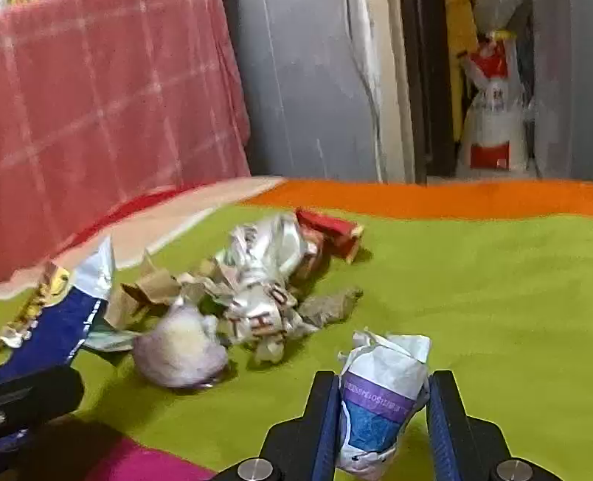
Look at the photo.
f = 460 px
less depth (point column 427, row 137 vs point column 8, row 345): point column 8, row 345
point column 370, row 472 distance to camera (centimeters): 10.2
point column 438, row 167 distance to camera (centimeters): 153.5
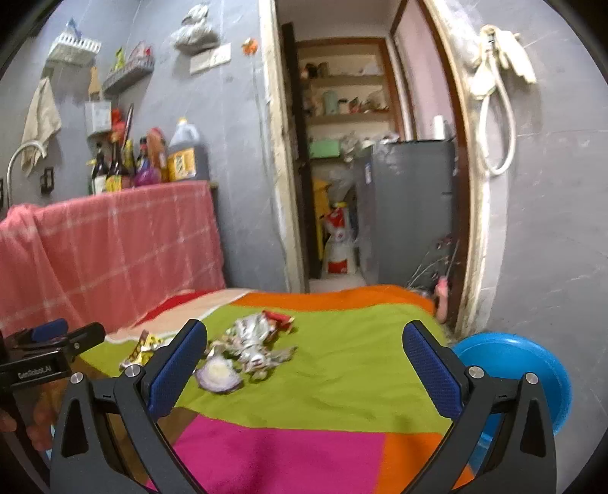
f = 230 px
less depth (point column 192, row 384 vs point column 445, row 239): point column 192, row 384
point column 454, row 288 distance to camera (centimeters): 86.9
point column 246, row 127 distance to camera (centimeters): 67.2
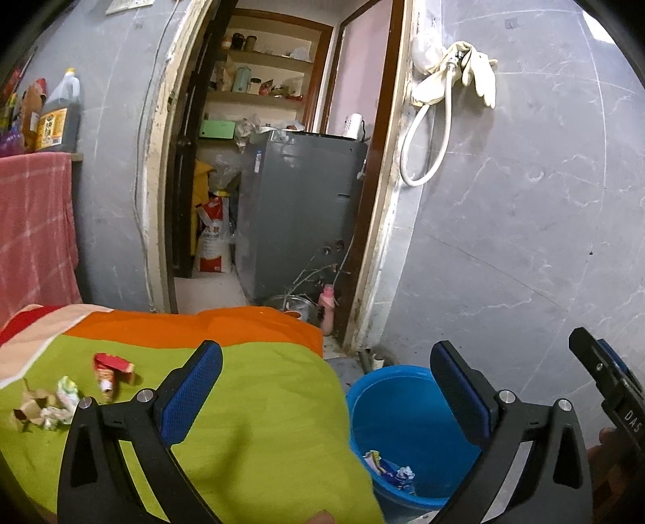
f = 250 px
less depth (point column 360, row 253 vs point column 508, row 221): point column 508, row 221
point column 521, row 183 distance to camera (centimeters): 44.4
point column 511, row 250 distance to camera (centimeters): 49.4
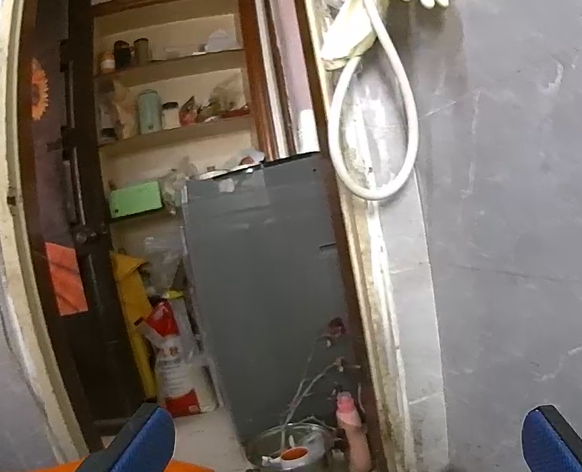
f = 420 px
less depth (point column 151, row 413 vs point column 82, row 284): point column 151, row 413
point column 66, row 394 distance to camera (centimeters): 73.3
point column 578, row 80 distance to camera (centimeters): 37.9
